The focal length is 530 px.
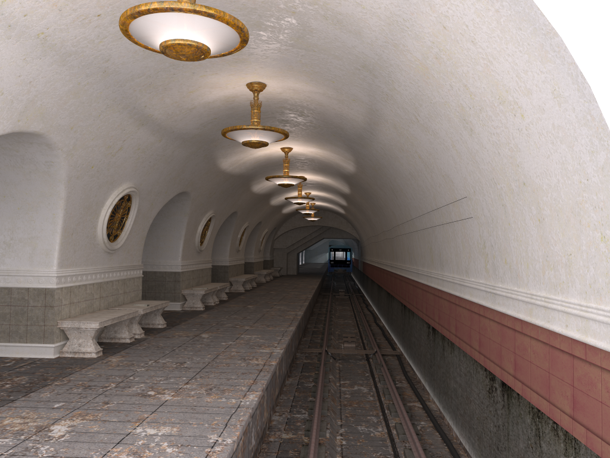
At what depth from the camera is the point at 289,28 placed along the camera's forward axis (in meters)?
5.71

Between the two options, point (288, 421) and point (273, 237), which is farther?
point (273, 237)

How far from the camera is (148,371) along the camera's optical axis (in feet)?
21.9

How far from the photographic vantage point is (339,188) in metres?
18.4

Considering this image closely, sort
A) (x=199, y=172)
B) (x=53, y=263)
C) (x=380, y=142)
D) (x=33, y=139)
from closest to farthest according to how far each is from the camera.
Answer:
(x=33, y=139), (x=53, y=263), (x=380, y=142), (x=199, y=172)

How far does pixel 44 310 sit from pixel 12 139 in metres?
2.48

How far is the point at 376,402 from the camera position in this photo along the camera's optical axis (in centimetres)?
943

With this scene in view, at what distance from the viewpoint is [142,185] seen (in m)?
9.54

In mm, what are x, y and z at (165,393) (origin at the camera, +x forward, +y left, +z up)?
(5664, 1498, -1760)

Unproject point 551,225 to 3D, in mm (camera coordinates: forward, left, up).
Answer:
(3894, -1816, 29)

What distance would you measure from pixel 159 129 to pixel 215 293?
25.0 feet

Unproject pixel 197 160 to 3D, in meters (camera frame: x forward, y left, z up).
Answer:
(10.97, 2.23, 1.43)

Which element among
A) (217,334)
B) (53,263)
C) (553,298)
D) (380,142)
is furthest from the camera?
(217,334)

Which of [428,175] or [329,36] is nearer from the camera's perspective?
[329,36]

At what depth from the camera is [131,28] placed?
4069mm

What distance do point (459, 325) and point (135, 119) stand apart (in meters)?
5.35

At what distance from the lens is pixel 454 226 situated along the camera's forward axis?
698 centimetres

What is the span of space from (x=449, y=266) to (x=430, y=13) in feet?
14.5

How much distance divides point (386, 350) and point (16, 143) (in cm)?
972

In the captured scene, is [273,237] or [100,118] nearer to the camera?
[100,118]

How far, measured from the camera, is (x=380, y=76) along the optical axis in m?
5.88

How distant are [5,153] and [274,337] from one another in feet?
16.8

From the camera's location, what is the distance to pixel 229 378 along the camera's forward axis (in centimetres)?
633
